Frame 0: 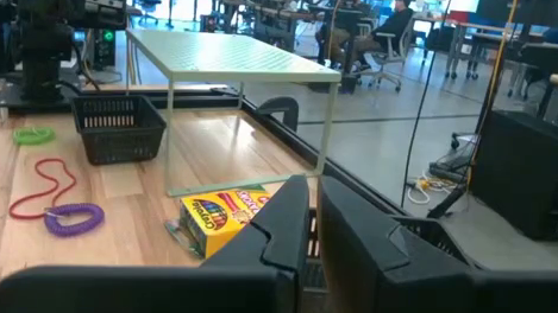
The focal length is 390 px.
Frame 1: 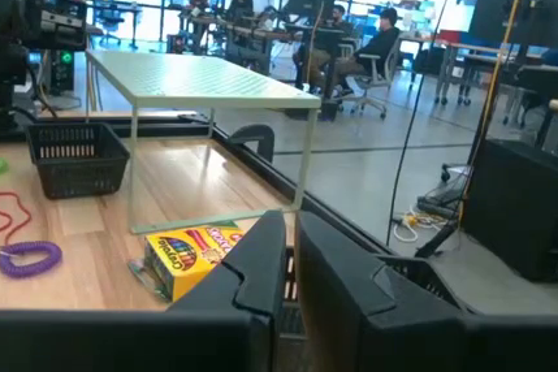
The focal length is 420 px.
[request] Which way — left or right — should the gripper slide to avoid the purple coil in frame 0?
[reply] Right
